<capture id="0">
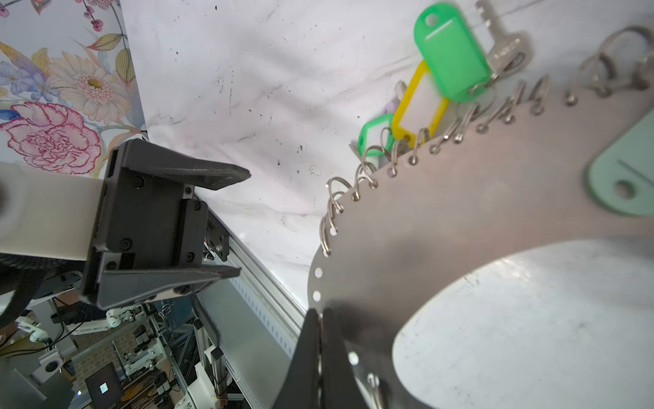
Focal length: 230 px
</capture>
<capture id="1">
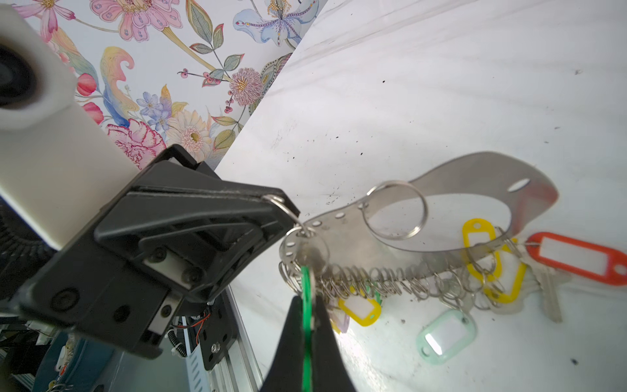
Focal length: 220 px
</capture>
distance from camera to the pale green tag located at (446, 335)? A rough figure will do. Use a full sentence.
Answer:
The distance from the camera to the pale green tag located at (446, 335) is 177 millimeters.
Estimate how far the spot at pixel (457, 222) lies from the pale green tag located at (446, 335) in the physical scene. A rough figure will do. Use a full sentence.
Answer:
The distance from the pale green tag located at (446, 335) to the spot at pixel (457, 222) is 89 millimeters.
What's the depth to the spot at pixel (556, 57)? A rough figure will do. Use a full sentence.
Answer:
The photo places the spot at pixel (556, 57) at a depth of 202 millimeters.
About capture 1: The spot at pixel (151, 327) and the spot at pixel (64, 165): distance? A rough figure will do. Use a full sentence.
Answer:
The distance of the spot at pixel (151, 327) from the spot at pixel (64, 165) is about 84 millimeters.
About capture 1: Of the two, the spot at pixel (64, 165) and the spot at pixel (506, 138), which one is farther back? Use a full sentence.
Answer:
Checking the spot at pixel (64, 165) against the spot at pixel (506, 138), the farther from the camera turns out to be the spot at pixel (506, 138).
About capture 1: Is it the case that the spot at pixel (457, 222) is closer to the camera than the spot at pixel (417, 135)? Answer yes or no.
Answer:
yes
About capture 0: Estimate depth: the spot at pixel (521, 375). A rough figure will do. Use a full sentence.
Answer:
From the lens, the spot at pixel (521, 375) is about 142 millimeters away.
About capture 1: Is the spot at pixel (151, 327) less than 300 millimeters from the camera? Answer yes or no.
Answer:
yes
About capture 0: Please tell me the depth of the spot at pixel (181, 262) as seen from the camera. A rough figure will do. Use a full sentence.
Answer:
Measured from the camera, the spot at pixel (181, 262) is 178 millimeters away.
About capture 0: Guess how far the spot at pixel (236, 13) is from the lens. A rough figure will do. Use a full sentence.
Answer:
Seen from the camera, the spot at pixel (236, 13) lies at a depth of 221 millimeters.
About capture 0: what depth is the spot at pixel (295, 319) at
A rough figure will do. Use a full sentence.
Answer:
The distance between the lens and the spot at pixel (295, 319) is 321 millimeters.
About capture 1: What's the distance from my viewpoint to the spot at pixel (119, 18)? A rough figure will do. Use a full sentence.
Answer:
The spot at pixel (119, 18) sits 405 millimeters from the camera.
